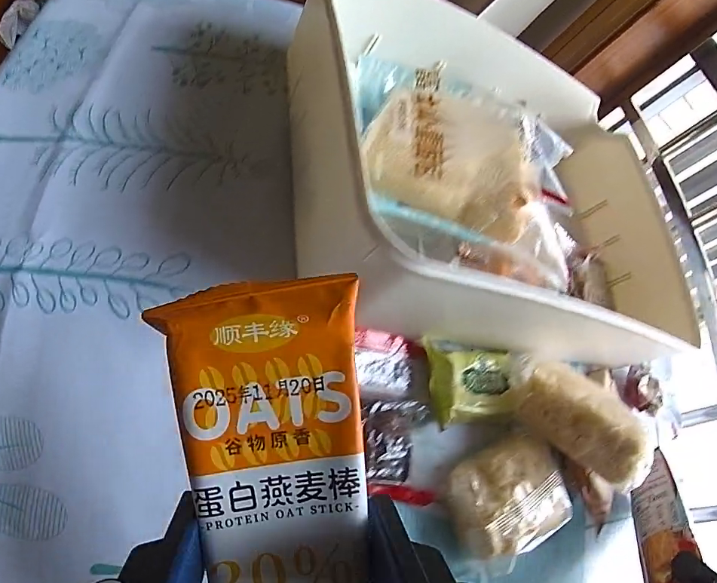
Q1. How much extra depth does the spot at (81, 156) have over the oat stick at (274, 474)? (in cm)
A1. 11.3cm

